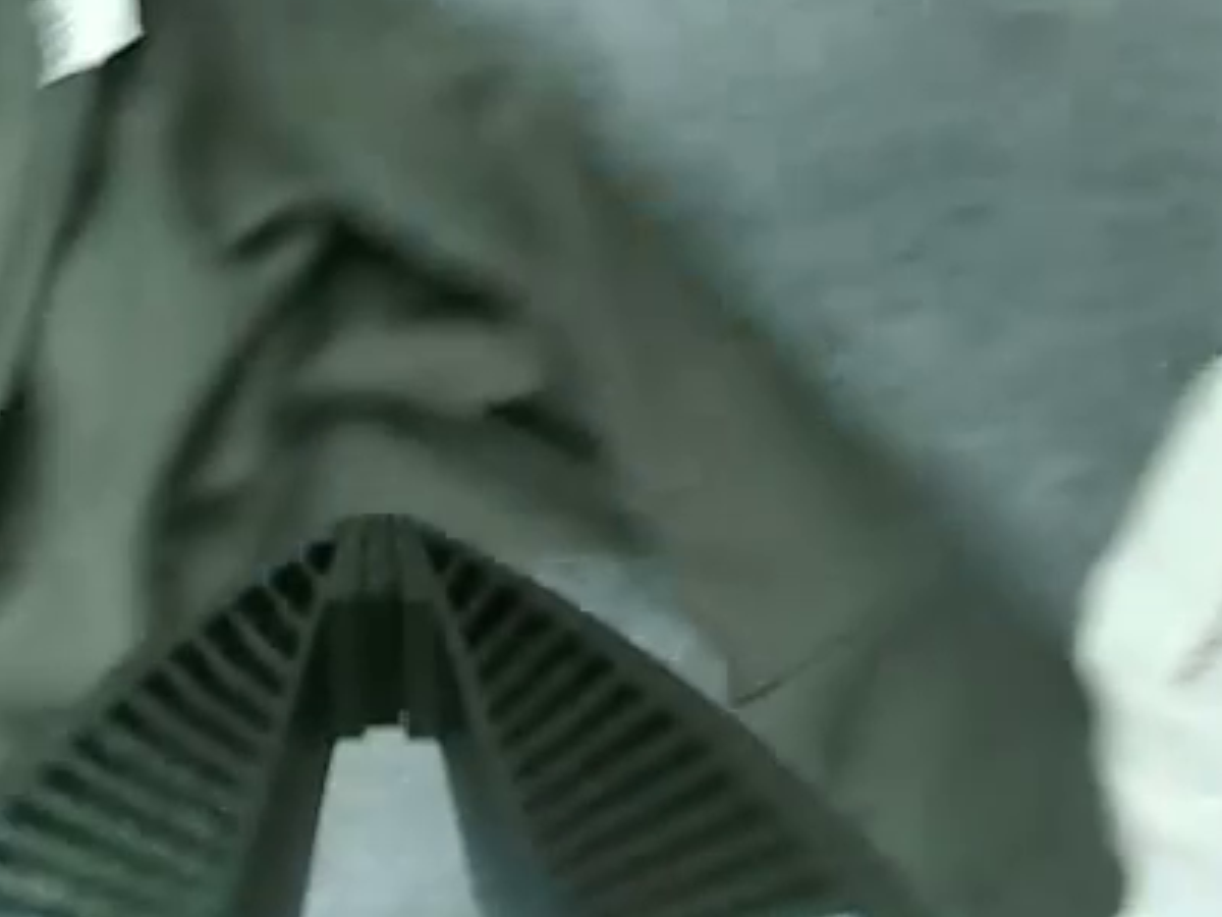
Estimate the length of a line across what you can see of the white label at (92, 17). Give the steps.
Actual span ≈ 1.7 cm
Endpoints: (39, 36), (134, 4)
Span in pixels = √((134 - 39)² + (36 - 4)²) = 100 px
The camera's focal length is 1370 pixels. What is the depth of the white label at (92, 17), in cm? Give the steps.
Depth = focal length · actual span / span in pixels = 1370 · 1.7 / 100 = 23.3 cm
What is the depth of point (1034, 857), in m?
0.227
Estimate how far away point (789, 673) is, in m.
0.229
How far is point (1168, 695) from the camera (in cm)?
24.8
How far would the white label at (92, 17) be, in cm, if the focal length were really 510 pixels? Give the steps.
Depth = focal length · actual span / span in pixels = 510 · 1.7 / 100 = 8.7 cm
